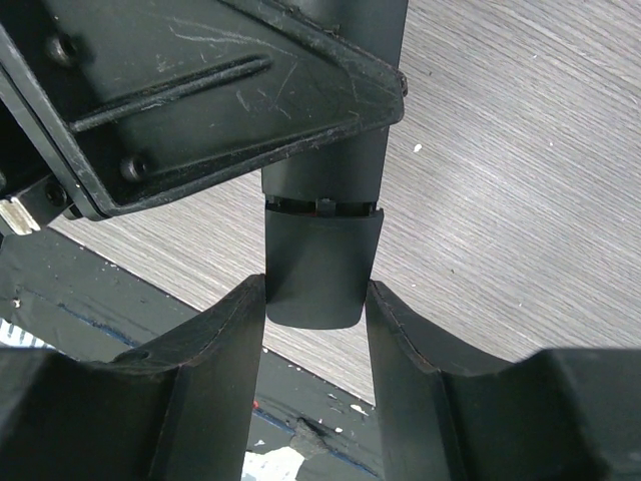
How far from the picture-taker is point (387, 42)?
0.102m

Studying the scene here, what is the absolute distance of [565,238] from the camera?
25.9 cm

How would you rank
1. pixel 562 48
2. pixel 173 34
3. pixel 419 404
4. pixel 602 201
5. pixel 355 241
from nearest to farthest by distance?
pixel 419 404
pixel 173 34
pixel 355 241
pixel 562 48
pixel 602 201

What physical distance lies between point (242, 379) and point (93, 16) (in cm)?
9.6

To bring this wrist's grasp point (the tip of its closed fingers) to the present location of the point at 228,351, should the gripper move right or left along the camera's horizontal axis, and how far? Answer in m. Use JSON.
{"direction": "left", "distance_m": 0.019}

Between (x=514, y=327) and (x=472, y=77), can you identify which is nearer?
(x=472, y=77)

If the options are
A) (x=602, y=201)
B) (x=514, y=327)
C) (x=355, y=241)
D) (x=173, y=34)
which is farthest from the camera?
(x=514, y=327)

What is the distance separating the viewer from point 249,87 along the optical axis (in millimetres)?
97

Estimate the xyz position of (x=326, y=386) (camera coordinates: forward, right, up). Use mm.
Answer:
(319, 3, -119)

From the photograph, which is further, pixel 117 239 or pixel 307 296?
pixel 117 239

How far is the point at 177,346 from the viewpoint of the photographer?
3.22 inches

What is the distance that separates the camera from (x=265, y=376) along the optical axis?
1.057 ft

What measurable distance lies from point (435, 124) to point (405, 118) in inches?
0.76

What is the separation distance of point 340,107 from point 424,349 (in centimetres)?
6.2

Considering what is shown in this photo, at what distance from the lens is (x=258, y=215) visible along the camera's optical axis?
0.281 meters

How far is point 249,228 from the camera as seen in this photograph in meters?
0.285

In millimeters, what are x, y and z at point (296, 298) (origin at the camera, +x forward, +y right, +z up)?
(145, -9, -21)

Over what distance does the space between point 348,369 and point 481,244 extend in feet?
0.460

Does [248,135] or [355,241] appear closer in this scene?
[248,135]

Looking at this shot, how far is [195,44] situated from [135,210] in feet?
0.143

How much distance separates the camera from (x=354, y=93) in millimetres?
98

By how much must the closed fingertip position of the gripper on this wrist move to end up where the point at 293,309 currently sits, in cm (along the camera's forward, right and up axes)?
(-0.2, -0.8, -0.8)

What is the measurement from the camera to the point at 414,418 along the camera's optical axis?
2.88 inches

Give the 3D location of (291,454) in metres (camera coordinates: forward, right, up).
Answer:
(0.340, -0.026, -0.187)

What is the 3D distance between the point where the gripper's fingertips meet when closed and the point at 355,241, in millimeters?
27

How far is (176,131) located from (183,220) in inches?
7.81

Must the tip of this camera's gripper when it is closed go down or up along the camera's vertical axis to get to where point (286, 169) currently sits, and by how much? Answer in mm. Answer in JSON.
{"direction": "up", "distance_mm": 40}
